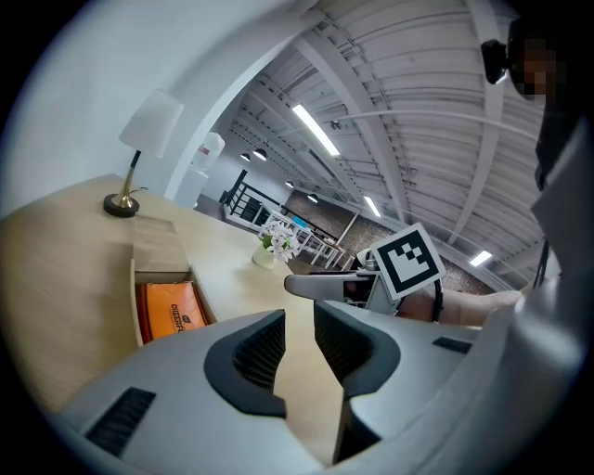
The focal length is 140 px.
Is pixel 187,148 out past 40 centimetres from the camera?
Yep
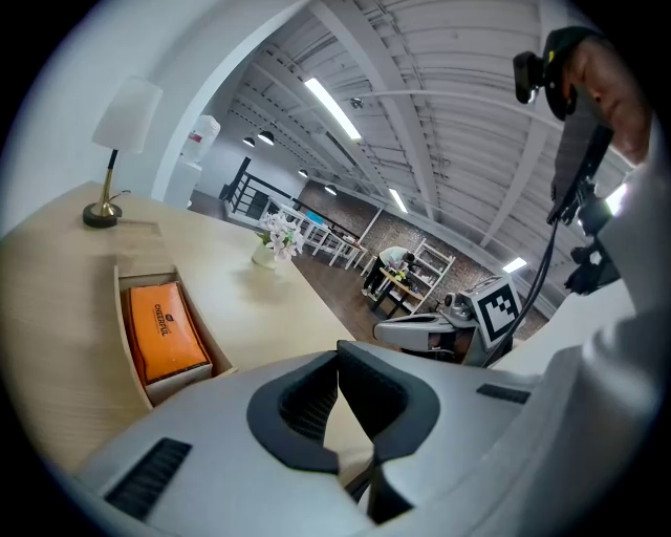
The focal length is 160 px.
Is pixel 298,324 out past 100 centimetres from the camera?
Nope
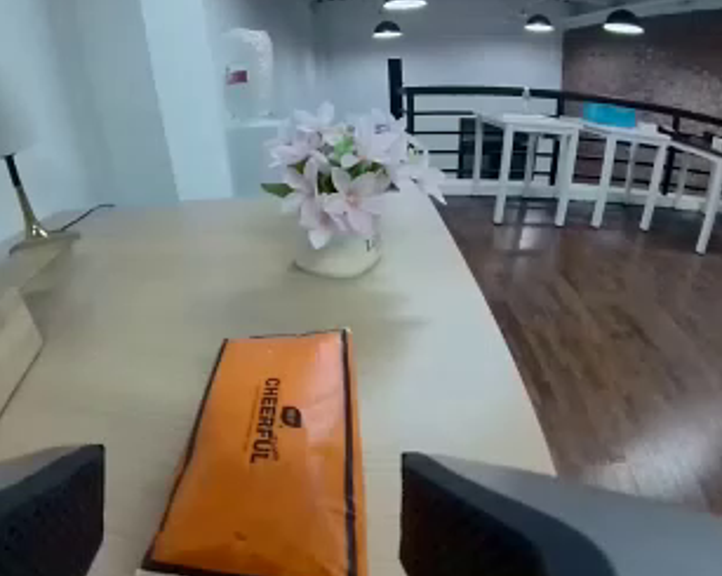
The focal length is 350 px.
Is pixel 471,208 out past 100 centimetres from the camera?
Yep
